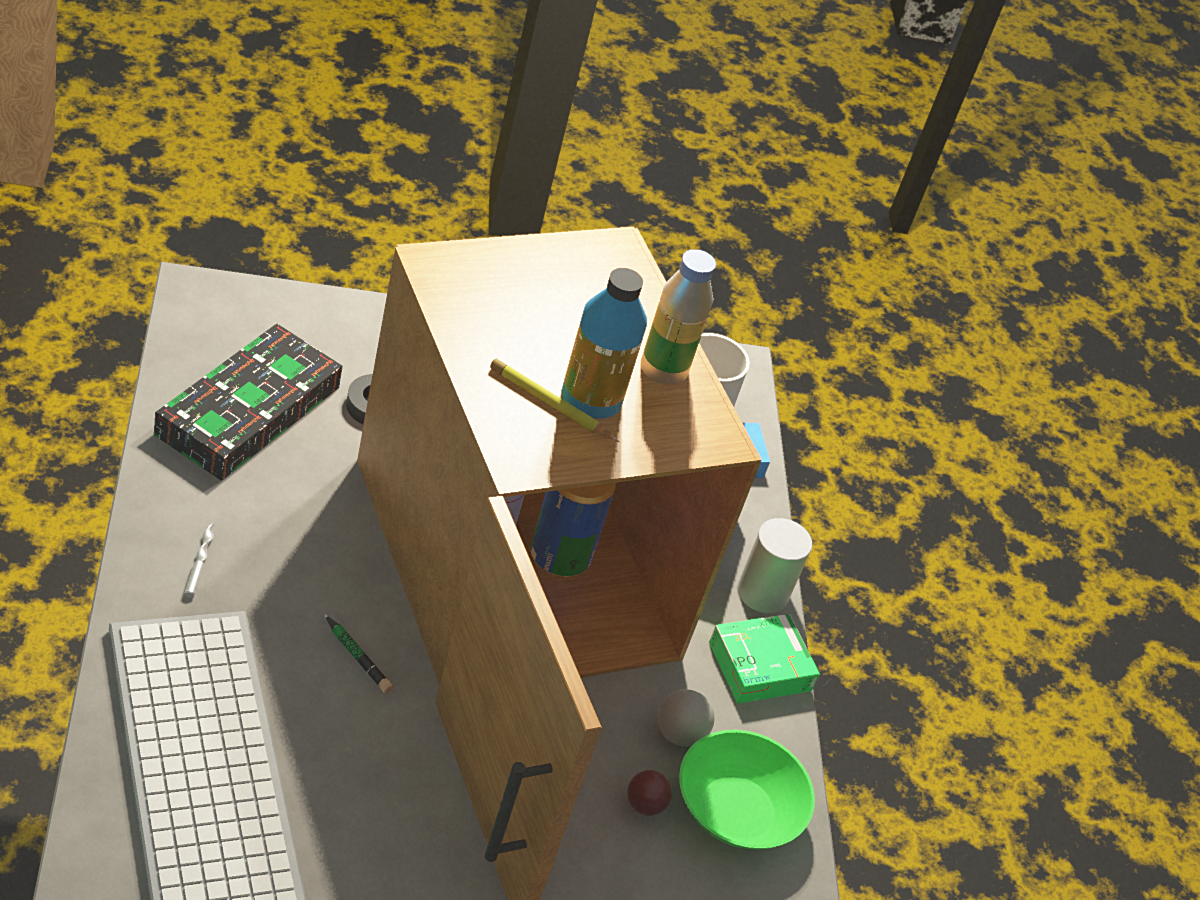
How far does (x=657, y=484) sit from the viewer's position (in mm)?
1978

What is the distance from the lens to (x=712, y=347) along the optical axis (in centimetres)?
221.5

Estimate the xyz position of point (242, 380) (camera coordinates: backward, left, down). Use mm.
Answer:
(-2075, 380, -74)

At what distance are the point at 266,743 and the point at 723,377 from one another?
0.722 metres

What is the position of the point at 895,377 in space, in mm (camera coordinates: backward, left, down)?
(-3624, -549, -135)

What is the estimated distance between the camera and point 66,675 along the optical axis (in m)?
2.788

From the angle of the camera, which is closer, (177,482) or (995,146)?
(177,482)

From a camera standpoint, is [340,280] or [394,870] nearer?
[394,870]

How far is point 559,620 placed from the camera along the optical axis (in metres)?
1.979

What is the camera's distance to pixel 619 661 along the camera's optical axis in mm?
1959

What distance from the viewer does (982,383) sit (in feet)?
12.024

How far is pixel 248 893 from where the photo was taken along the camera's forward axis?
5.515 ft

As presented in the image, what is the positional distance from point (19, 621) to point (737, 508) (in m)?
1.420

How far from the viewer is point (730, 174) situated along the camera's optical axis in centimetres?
395.0

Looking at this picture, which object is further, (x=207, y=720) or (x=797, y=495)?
(x=797, y=495)

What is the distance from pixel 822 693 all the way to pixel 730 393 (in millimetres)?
1013

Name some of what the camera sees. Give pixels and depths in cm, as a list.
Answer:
- bottle [679,320]: 175.9 cm
- box [763,658]: 196.9 cm

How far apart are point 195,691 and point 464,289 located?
45.2 centimetres
